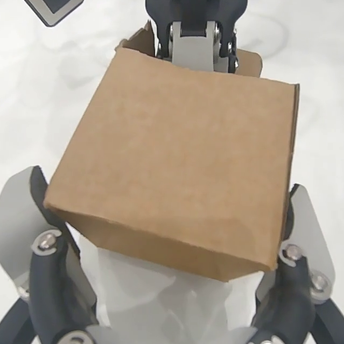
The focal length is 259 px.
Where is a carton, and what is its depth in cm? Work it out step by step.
Pixel: (177, 171)
Edges: (69, 143), (286, 188)
Size in pixels = sqrt((286 - 69)**2 + (188 - 143)**2) = 222 px
Real size ~ 8.1 cm
Depth = focal length * real size / size in pixels = 259 * 8.1 / 222 = 9.5 cm
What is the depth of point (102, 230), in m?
0.100
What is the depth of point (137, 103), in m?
0.106
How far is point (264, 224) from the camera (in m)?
0.083
